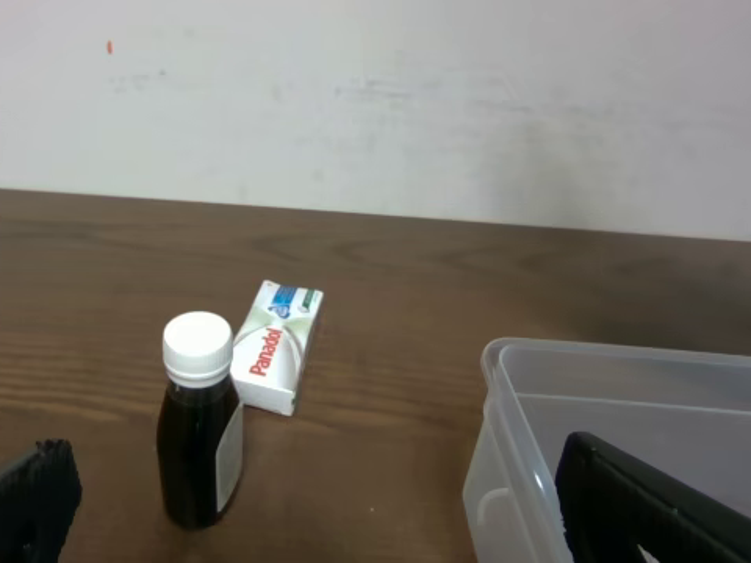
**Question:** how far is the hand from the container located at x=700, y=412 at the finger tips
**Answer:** 274 millimeters.

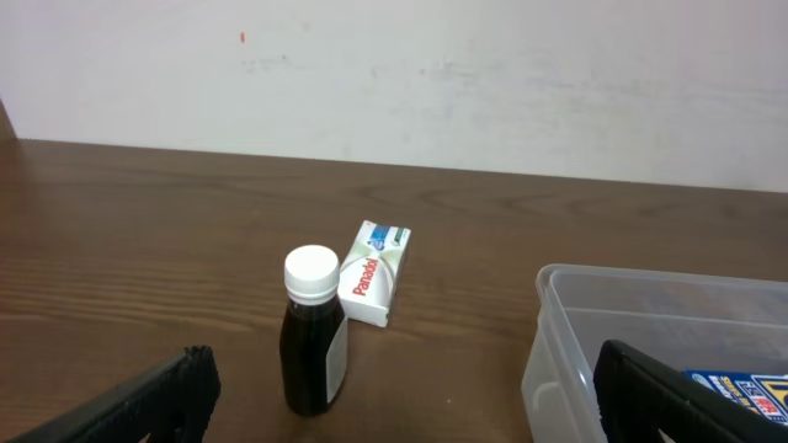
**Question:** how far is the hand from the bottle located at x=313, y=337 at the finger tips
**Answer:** 140 millimeters.

